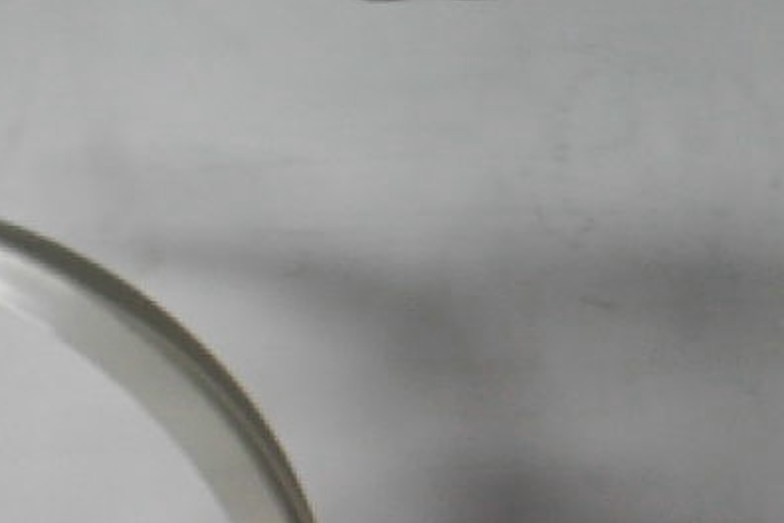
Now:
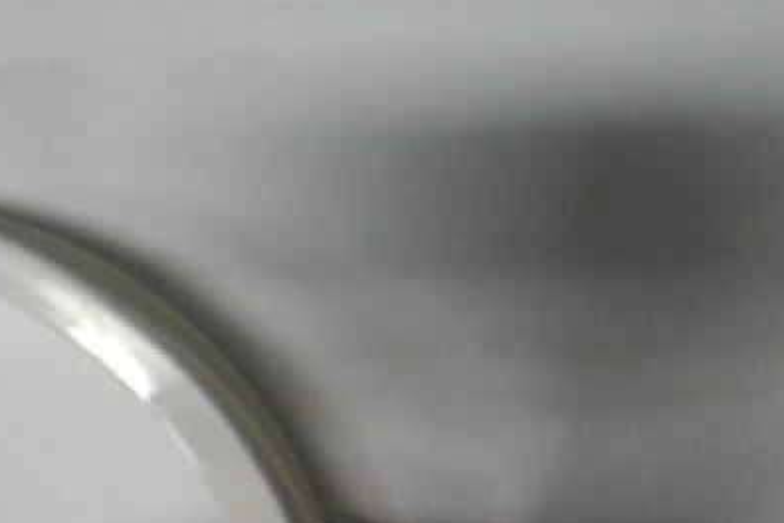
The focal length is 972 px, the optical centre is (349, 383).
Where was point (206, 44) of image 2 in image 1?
out of view
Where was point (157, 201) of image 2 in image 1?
out of view
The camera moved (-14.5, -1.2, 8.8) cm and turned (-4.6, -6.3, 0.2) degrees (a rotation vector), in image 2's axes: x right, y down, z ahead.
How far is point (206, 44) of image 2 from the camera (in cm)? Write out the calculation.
Match in image 1: out of view, so can't triangulate
Depth ≈ 11.7 cm
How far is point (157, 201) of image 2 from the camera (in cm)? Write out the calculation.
Match in image 1: out of view, so can't triangulate
Depth ≈ 12.0 cm
